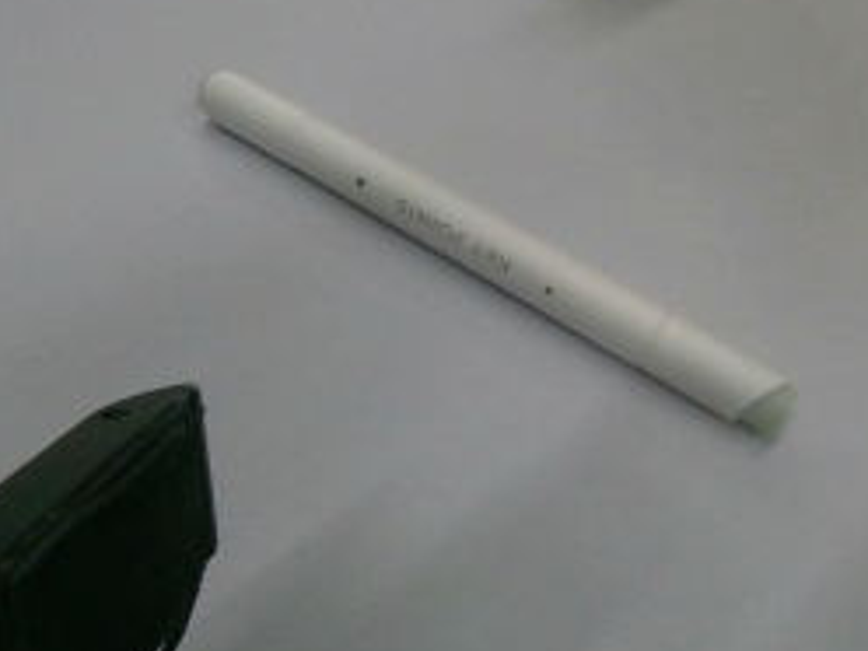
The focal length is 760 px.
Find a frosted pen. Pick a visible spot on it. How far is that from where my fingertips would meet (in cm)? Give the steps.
Where the fingertips would meet: at (541, 418), depth ≈ 11.4 cm
Frosted pen: at (572, 292), depth ≈ 15.2 cm
Ahead = object depth - fingertip depth = 15.2 - 11.4 = 3.8 cm
Right of the fingertips ≈ 0.9 cm
Down from the fingertips ≈ -2.3 cm
Straight-line distance = √(ahead² + right² + down²) = √(3.8² + 0.9² + (-2.3)²) = 4.5 cm
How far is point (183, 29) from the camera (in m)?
0.20
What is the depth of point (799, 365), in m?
0.16
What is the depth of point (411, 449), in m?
0.14
